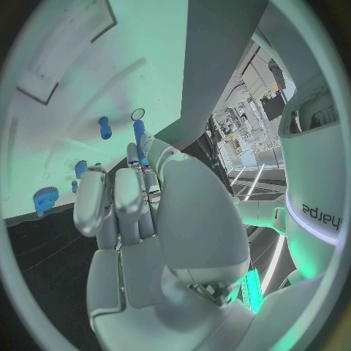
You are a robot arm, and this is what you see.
**Question:** Which is nearest the camera out of the point at (101, 108) and the point at (93, 139)?
**Answer:** point at (101, 108)

**Question:** How distant is the point at (244, 109) from the point at (130, 120)? (in centimeters) No need to be exact.
**Answer:** 321

**Question:** What's the distance from my viewpoint to the point at (130, 120)? (in centimeters) No need to be exact.
**Answer:** 14

**Question:** quick q: the point at (244, 109) under 100 centimeters from the cam?
**Answer:** no

**Question:** What's the depth to the point at (214, 75)? (in centimeters) No need to be exact.
**Answer:** 15

**Question:** Along the viewing direction, how far away is the point at (192, 84)? (in centimeters) No need to be exact.
**Answer:** 15

